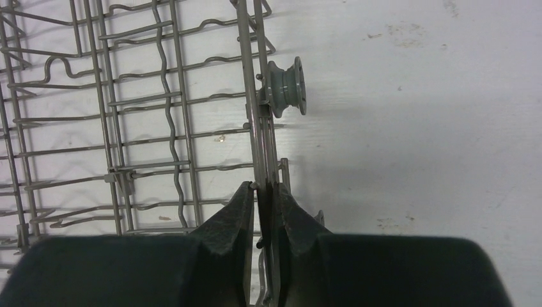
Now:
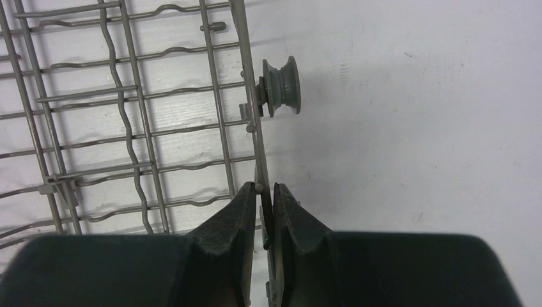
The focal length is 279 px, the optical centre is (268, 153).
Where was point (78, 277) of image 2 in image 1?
on the gripper
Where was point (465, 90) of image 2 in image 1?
out of view
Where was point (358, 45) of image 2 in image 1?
out of view
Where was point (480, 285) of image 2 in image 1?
on the gripper
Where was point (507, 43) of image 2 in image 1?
out of view
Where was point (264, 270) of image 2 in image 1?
out of view
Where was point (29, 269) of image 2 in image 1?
on the gripper
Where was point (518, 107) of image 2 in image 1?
out of view
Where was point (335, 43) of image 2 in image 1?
out of view
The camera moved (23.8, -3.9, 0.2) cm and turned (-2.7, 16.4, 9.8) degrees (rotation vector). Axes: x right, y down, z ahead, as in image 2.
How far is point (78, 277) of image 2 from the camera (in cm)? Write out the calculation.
Same point in image 1: it moves with the camera, so can't triangulate
Estimated depth ≈ 3.0 cm
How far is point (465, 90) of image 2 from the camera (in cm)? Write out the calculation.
Same point in image 1: out of view, so can't triangulate
Estimated depth ≈ 22.9 cm
